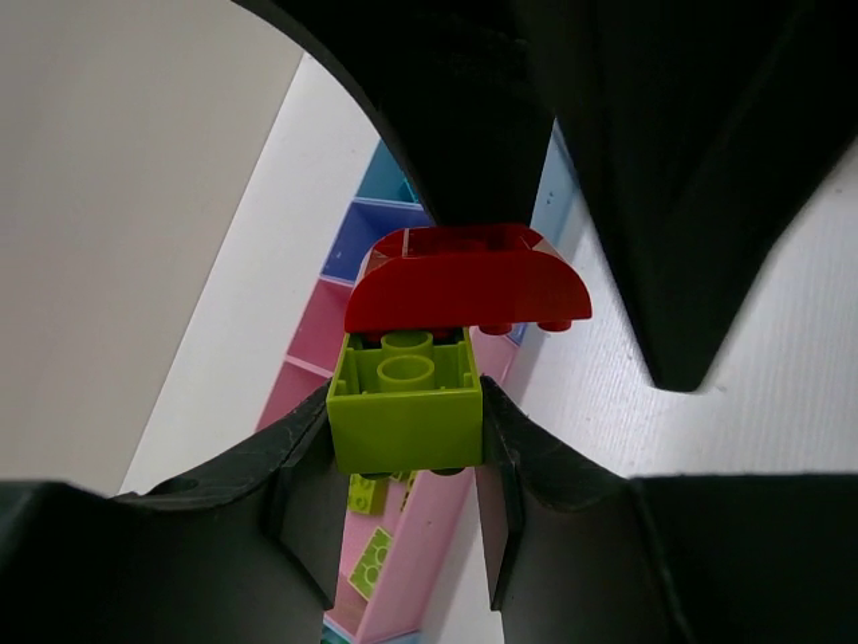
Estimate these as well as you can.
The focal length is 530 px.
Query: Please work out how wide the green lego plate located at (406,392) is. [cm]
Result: I'd estimate 3.3 cm.
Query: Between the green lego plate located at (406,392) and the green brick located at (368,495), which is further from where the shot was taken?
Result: The green brick, I'd say.
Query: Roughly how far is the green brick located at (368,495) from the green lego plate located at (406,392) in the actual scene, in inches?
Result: Straight line: 12.9 in.
